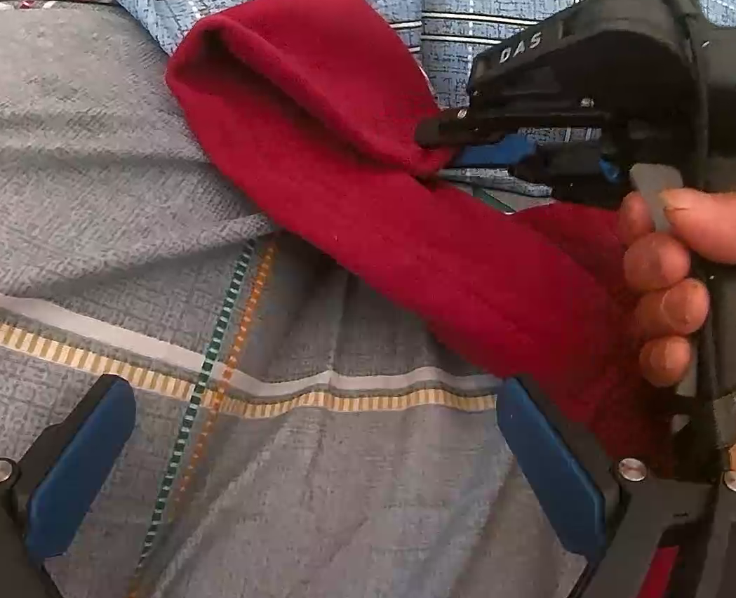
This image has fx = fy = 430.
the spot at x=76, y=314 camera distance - 10.1 cm
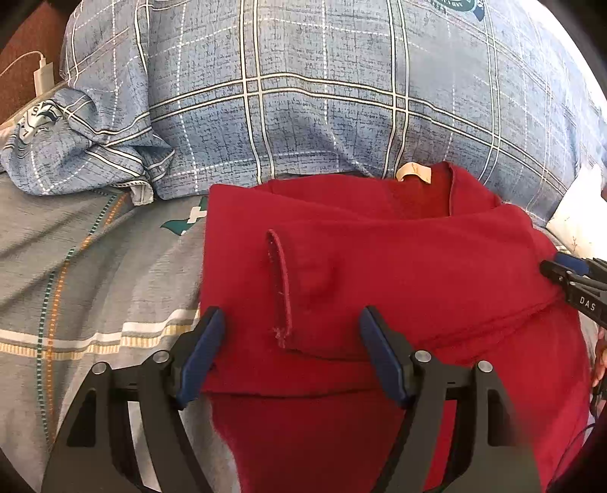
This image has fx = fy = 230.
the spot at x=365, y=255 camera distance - 13.2 cm
